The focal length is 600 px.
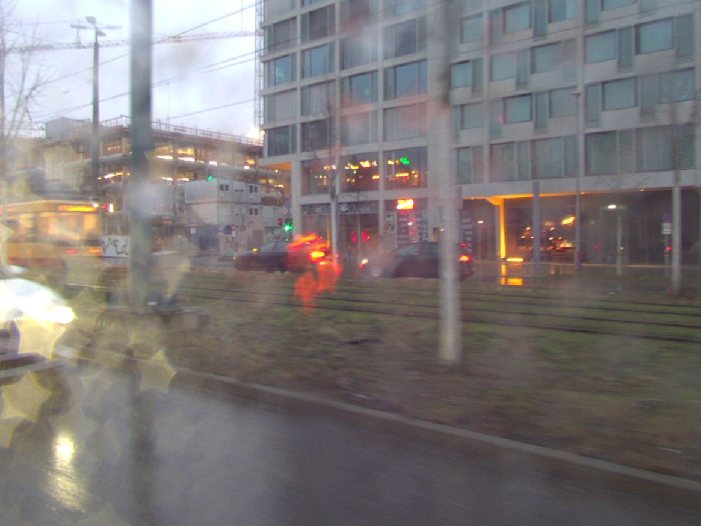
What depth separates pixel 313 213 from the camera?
50718mm

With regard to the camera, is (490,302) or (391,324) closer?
(391,324)

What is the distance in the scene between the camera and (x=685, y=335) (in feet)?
26.8

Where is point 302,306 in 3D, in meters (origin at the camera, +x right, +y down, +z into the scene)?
(-0.93, 0.81, 11.61)

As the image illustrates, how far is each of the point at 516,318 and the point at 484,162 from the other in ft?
102

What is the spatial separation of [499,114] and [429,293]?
90.9 feet

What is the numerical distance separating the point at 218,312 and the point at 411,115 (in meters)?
36.7

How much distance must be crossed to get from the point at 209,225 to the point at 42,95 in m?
58.7

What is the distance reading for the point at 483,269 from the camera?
2115cm

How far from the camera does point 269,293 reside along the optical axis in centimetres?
1423

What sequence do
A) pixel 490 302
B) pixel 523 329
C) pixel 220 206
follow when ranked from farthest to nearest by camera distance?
pixel 220 206
pixel 490 302
pixel 523 329

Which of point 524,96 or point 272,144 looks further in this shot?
point 272,144

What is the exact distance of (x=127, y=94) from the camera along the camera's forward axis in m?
8.32

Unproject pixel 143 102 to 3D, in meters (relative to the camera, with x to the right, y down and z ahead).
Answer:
(-3.04, -2.29, 8.46)

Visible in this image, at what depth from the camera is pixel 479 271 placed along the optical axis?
69.4 feet

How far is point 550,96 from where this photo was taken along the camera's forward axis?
37.2m

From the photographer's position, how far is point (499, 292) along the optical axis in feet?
49.2

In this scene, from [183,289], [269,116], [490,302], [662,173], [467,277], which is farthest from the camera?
[269,116]

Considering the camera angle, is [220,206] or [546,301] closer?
[546,301]

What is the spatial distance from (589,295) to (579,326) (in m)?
5.84

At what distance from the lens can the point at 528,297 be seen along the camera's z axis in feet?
43.8

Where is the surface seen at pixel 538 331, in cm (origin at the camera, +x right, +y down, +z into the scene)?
(251, 89, 843)

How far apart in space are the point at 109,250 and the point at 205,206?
47.5m
